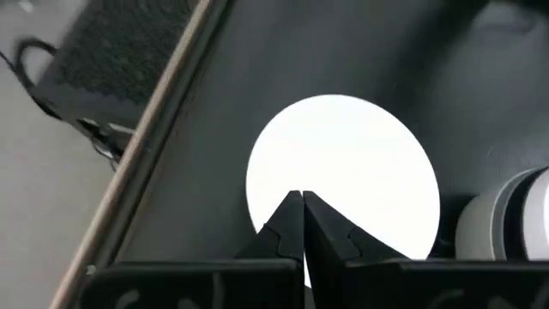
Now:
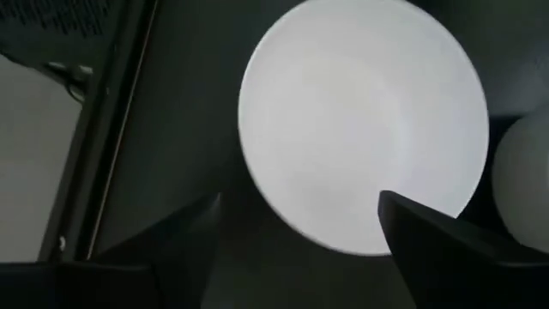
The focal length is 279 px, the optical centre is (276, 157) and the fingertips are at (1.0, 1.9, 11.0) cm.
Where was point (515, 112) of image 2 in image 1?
[474, 190]
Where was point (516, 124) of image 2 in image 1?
[473, 200]
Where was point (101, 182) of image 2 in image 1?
[124, 233]
